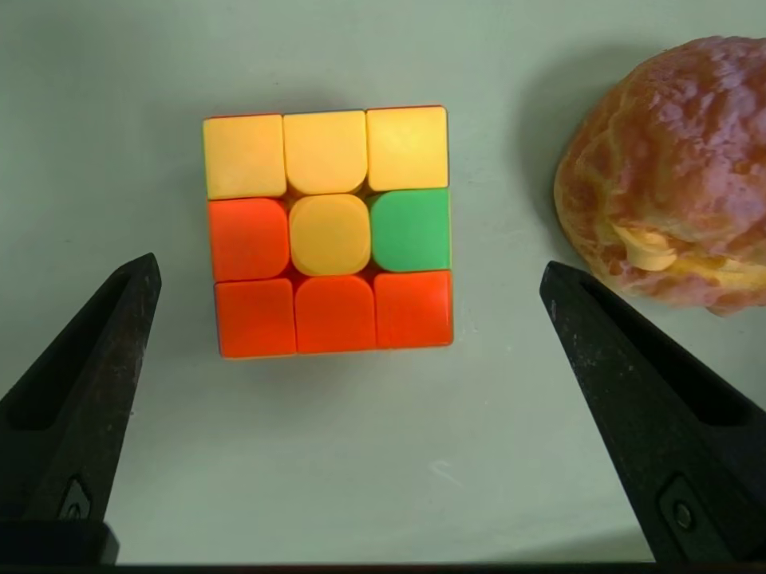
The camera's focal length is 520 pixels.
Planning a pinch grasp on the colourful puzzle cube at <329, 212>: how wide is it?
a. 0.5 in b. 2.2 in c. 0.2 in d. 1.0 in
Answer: b
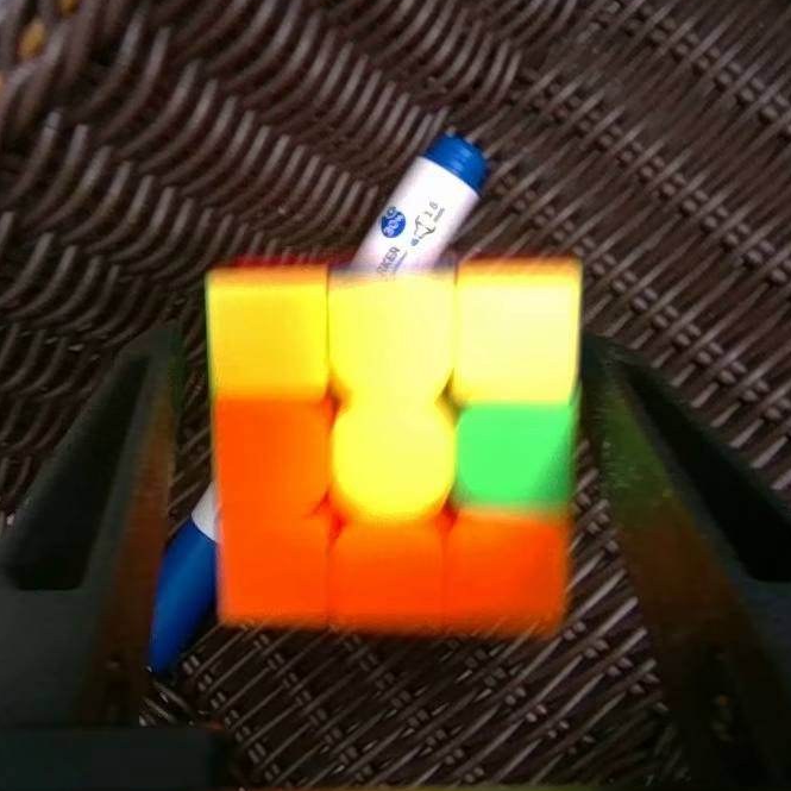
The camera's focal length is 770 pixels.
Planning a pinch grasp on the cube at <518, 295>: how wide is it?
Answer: 0.8 in
